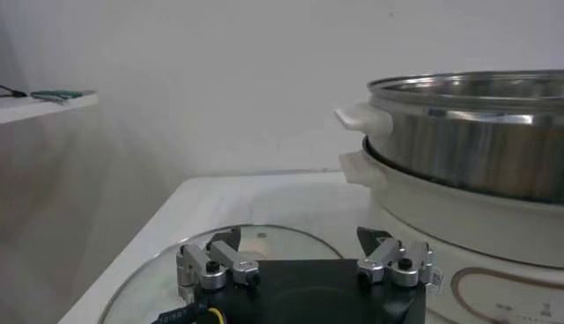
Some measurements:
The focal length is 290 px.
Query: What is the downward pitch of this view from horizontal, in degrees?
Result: About 20 degrees
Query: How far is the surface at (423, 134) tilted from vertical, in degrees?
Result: About 0 degrees
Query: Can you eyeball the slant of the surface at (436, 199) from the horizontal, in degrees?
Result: About 82 degrees
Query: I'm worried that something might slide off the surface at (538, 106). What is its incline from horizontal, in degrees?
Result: About 83 degrees
